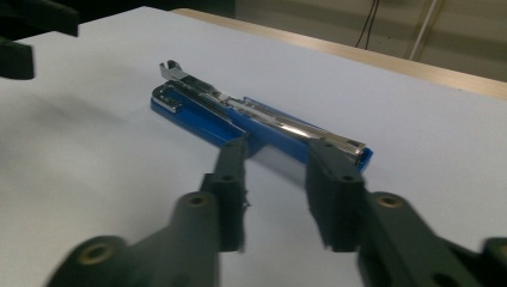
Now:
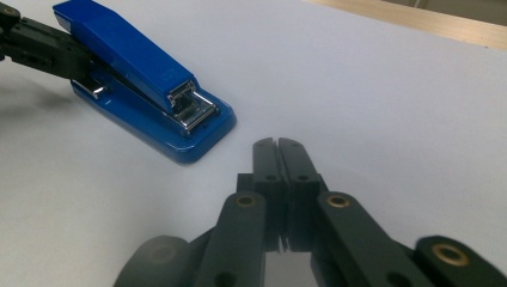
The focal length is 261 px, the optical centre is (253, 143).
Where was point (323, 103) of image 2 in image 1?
[339, 123]
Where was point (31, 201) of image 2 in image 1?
[135, 178]
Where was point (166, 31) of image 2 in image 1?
[215, 69]
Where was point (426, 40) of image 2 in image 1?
[415, 83]
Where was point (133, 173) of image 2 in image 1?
[205, 164]
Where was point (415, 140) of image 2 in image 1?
[408, 149]
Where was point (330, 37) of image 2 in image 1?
[342, 78]
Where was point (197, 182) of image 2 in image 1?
[253, 170]
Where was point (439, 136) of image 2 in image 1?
[425, 147]
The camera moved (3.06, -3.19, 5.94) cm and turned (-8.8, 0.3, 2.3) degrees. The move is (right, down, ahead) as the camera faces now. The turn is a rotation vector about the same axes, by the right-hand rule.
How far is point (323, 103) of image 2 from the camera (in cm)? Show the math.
Match in image 1: (339, 123)
Lens distortion: small
Without the rotation = (339, 123) rotated by (8.8, -0.3, -2.3) degrees = (338, 78)
Parallax in y = 78 - 103 = -25 px
Pixels from centre = 78 - 143 = -65 px
Depth = (focal length * move down - pixels from centre * move ahead) / parallax = (261 * (-3.19) - (-65) * 5.94) / (-25) = (-832.59 - (-386.1)) / (-25) = -446.49 / (-25) = 17.9 cm
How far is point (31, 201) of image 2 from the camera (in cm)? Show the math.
Match in image 1: (135, 178)
Lens distortion: small
Without the rotation = (135, 178) rotated by (8.8, -0.3, -2.3) degrees = (135, 142)
Parallax in x = 135 - 31 = 104 px
Pixels from centre = 135 - 253 = -118 px
Depth = (focal length * move right - pixels from centre * move ahead) / parallax = (261 * 3.06 - (-118) * 5.94) / 104 = (798.66 - (-700.92)) / 104 = 1499.58 / 104 = 14.4 cm
